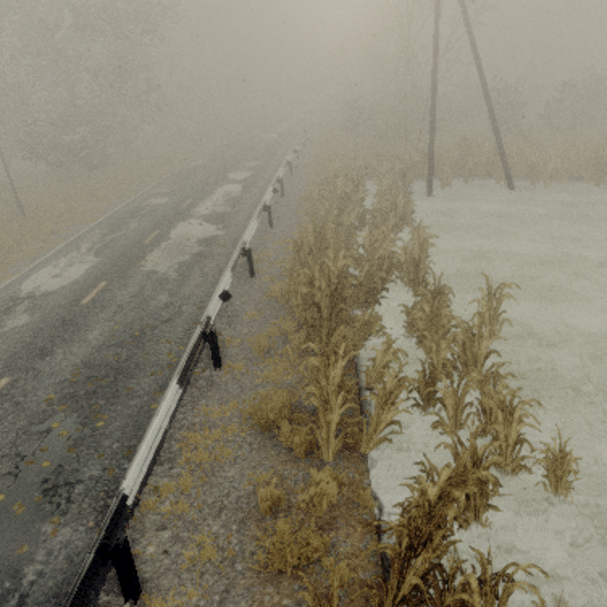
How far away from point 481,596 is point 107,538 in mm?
4286

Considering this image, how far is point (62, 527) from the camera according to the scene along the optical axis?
305 inches

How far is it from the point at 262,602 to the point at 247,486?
1861 millimetres

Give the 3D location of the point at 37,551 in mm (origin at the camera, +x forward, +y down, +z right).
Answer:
(7428, 3187, -3472)

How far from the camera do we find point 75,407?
33.5ft

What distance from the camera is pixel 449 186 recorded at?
958 inches

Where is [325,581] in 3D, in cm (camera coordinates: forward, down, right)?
(679, 334, 29)

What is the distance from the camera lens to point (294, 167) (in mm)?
31752

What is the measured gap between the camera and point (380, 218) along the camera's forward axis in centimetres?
1746

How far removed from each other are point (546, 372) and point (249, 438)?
21.0 feet

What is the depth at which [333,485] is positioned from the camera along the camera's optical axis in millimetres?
7395

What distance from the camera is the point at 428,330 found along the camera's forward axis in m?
11.1

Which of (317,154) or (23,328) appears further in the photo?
(317,154)

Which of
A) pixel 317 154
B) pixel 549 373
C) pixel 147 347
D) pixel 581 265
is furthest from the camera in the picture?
pixel 317 154

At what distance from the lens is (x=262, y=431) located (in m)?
9.40

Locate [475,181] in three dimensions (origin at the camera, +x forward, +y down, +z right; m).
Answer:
(25.16, -6.23, 8.71)

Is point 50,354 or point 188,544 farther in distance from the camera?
point 50,354

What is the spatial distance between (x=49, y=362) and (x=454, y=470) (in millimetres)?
9096

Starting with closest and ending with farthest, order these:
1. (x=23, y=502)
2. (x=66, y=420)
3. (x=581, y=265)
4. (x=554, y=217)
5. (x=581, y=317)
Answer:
1. (x=23, y=502)
2. (x=66, y=420)
3. (x=581, y=317)
4. (x=581, y=265)
5. (x=554, y=217)
